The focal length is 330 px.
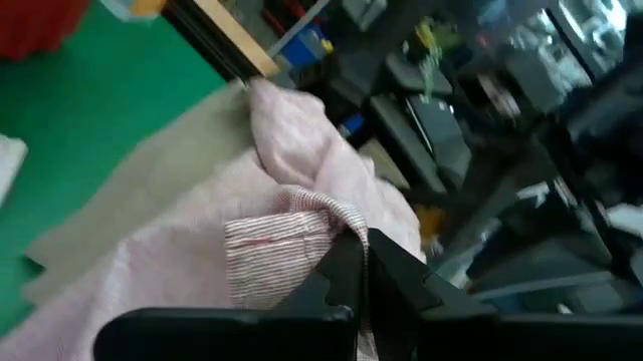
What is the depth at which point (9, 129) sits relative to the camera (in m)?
0.256

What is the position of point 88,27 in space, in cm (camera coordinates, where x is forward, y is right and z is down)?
(36.5, -26.7, -17.8)

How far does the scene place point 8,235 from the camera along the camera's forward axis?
0.729 feet

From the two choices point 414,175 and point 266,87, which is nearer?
point 266,87

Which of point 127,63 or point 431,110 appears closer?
point 127,63

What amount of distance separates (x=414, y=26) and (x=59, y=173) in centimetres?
42.6

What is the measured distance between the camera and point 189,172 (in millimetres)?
281

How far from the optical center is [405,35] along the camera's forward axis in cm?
43.5

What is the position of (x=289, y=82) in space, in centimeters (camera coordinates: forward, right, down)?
(52.4, -5.5, -16.4)

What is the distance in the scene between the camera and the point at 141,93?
36.7 centimetres

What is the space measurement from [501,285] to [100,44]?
1.509 ft

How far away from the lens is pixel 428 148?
2.753ft

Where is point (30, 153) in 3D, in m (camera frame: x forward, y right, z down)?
(0.257, -0.235, -0.024)

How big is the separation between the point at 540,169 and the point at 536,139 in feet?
0.058

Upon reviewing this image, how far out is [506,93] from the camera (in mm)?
182

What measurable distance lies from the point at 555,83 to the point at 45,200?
1.161 feet

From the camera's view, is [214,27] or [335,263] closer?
[335,263]

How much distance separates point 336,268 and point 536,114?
167 mm

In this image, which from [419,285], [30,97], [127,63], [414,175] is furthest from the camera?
[414,175]

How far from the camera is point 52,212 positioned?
247 mm

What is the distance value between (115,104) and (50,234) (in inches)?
6.16

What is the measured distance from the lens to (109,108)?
32.8 centimetres

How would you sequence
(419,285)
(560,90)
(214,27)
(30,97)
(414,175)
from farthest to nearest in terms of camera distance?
(414,175) → (214,27) → (30,97) → (560,90) → (419,285)
